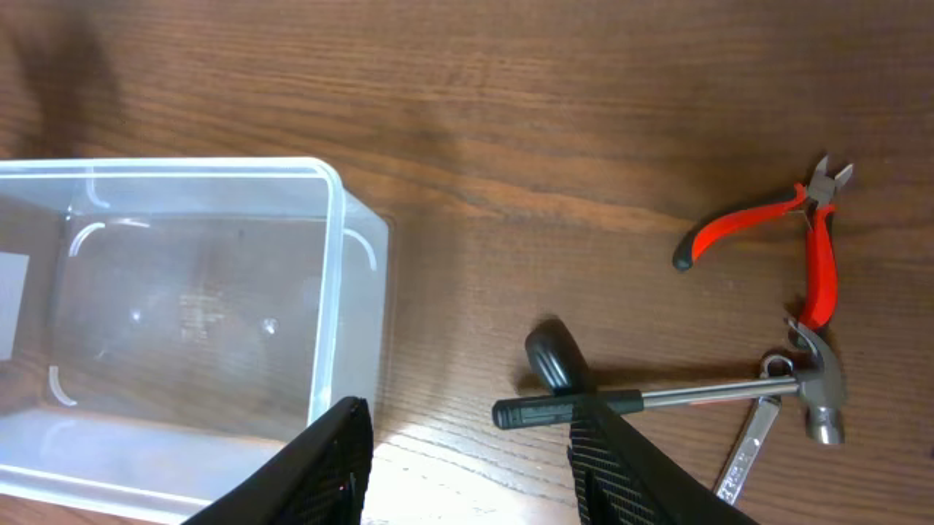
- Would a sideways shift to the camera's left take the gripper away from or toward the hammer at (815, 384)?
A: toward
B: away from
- B: away from
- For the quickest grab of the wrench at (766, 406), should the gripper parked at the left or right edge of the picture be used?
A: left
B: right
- B: right
